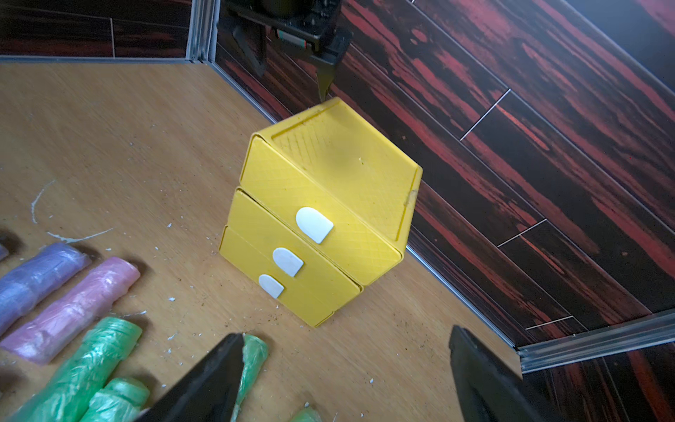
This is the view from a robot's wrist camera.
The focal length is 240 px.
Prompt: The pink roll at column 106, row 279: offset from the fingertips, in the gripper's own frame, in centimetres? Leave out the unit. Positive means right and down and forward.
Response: -26.2, 9.3, 13.6

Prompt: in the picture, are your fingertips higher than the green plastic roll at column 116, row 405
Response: yes

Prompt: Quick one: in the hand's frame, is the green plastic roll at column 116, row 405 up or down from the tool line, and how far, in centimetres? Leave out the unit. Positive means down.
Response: 15.5

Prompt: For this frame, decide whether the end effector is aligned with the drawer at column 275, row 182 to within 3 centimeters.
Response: no

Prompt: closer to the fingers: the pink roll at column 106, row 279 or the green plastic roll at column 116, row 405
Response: green plastic roll

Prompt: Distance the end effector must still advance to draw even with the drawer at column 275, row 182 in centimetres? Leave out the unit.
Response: 17.3

